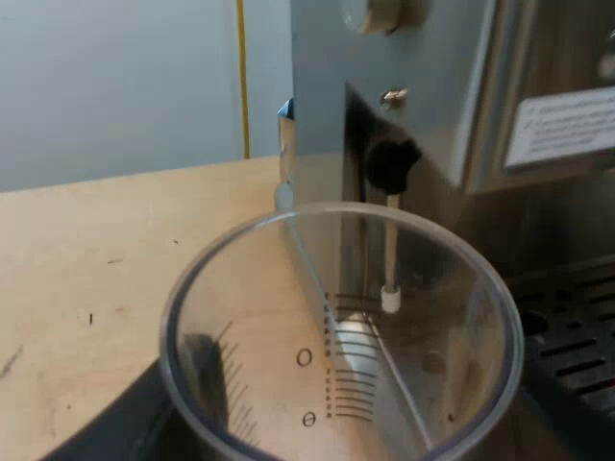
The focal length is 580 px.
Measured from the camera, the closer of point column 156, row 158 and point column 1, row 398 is point column 1, row 398.
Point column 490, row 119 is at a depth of 7.5 in.
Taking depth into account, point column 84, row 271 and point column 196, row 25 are 24.8 in apart.
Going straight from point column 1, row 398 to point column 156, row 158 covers 30.8 in.
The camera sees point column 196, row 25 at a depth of 39.1 in.
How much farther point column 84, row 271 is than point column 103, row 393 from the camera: 3.8 in.
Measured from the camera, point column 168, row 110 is 42.2 in away.
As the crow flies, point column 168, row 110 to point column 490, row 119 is 37.9 in.
